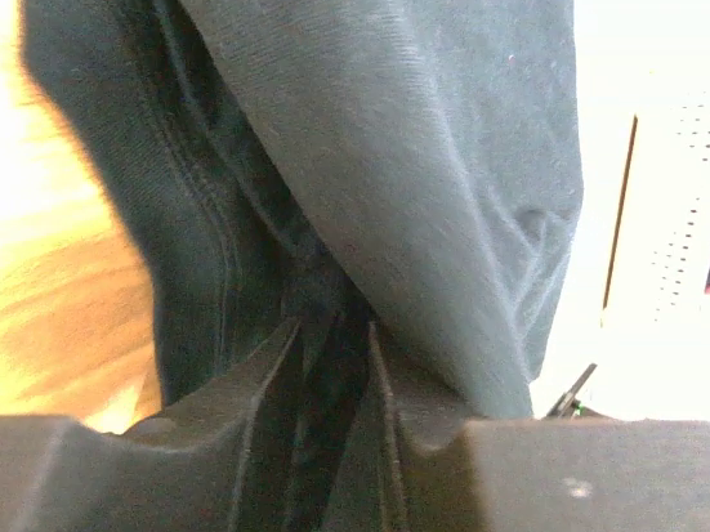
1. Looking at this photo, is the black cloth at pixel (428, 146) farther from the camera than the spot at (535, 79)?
no
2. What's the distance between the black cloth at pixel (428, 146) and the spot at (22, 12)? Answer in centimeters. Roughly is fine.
9 cm
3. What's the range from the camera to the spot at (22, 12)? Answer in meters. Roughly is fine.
0.11 m
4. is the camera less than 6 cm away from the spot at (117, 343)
no
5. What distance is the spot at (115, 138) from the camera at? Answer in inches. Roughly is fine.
5 in
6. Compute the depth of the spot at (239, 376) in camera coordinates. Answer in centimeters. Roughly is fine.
11 cm
